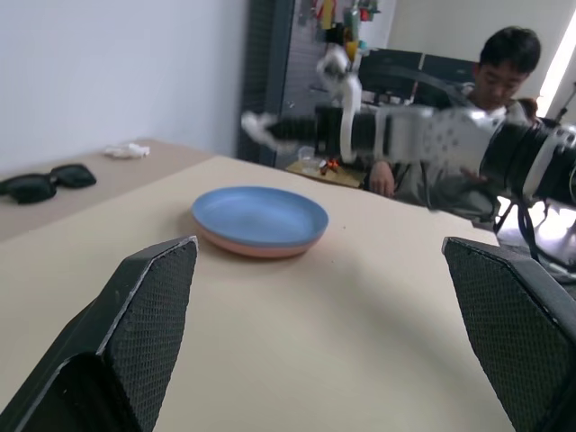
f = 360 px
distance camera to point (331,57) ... 382 mm.
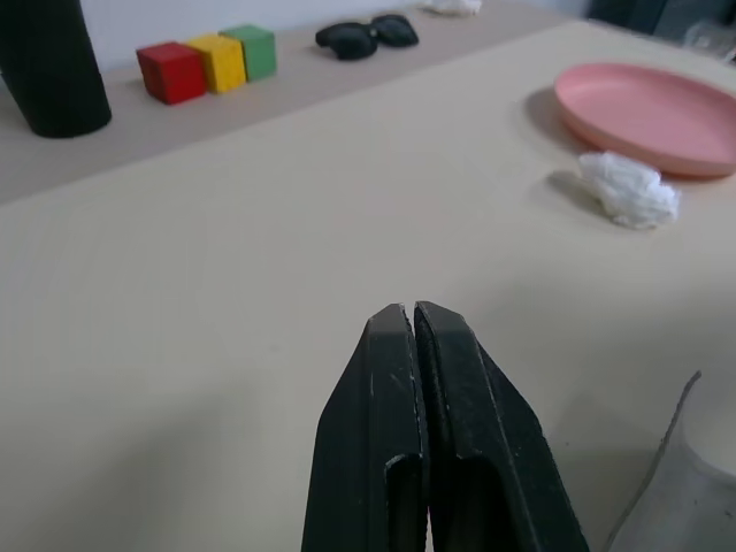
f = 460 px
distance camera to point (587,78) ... 453 mm.
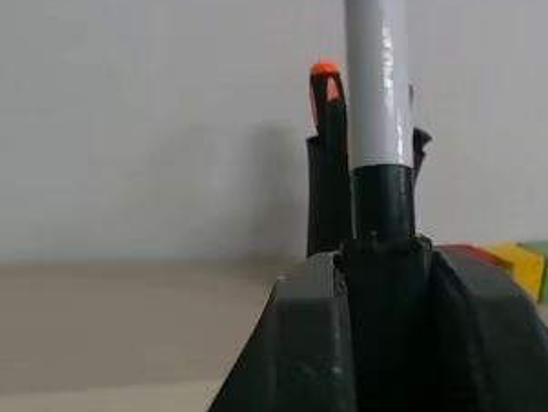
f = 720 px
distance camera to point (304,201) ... 585 mm.
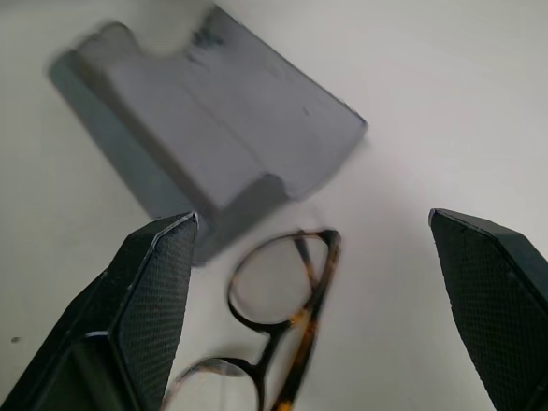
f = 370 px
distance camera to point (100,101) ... 204 mm.
